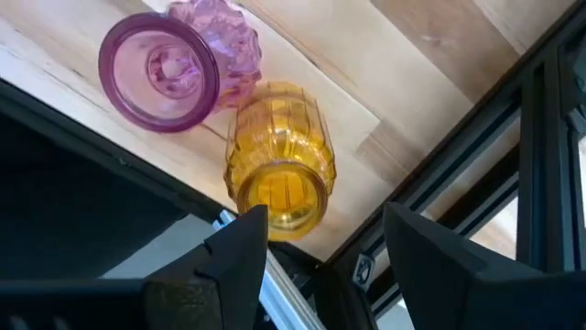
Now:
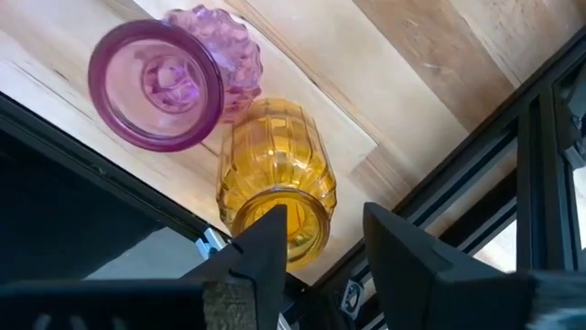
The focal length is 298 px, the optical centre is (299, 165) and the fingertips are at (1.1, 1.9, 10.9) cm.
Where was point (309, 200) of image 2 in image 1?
[307, 172]
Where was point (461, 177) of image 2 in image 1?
[465, 149]
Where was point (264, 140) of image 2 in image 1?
[264, 120]
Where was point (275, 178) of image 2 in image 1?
[275, 153]
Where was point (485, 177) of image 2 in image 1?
[491, 148]
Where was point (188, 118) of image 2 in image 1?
[189, 102]
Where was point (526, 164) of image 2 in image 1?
[528, 137]
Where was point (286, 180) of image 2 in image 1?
[285, 154]
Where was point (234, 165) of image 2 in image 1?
[238, 145]
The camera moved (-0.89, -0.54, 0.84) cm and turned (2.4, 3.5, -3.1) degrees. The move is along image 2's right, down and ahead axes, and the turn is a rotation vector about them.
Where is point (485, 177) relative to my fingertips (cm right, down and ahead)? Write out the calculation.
In image 1: (491, 148)
Lens distortion: small
Corrected for the turn = (491, 148) rotated by (-2.4, -3.5, 3.1) degrees = (466, 170)
Shift in x = 466 - 485 = -19 px
Pixels from centre = 466 - 299 = 167 px
Depth = (focal length × move right - pixels from centre × move ahead) / shift = (298 × (-0.89) - 167 × 0.84) / (-19) = (-265.22 - 140.28) / (-19) = -405.5 / (-19) = 21.3 cm
Right of the camera = (x - centre x) × depth / focal length = (485 - 299) × 21.3 / 298 = 13.3 cm
Down from the camera = (y - centre y) × depth / focal length = (177 - 165) × 21.3 / 298 = 0.9 cm
From the fingertips = (right, down, depth) - fingertips = (13.3, 0.9, 21.3) - (1.1, 1.9, 10.9) = (12.2, -1.0, 10.4) cm
Between the fingers? no
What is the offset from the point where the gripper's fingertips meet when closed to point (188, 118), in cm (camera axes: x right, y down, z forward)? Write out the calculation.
In image 1: (189, 102)
Lens distortion: small
Corrected for the turn = (189, 102) rotated by (-2.4, -3.5, 3.1) degrees = (172, 107)
Shift in x = 172 - 188 = -16 px
Pixels from centre = 172 - 299 = -127 px
Depth = (focal length × move right - pixels from centre × move ahead) / shift = (298 × (-0.89) - (-127) × 0.84) / (-16) = (-265.22 - (-106.68)) / (-16) = -158.54 / (-16) = 9.9 cm
Right of the camera = (x - centre x) × depth / focal length = (188 - 299) × 9.9 / 298 = -3.7 cm
Down from the camera = (y - centre y) × depth / focal length = (118 - 165) × 9.9 / 298 = -1.6 cm
From the fingertips = (right, down, depth) - fingertips = (-3.7, -1.6, 9.9) - (1.1, 1.9, 10.9) = (-4.8, -3.5, -1.0) cm
Between the fingers? no
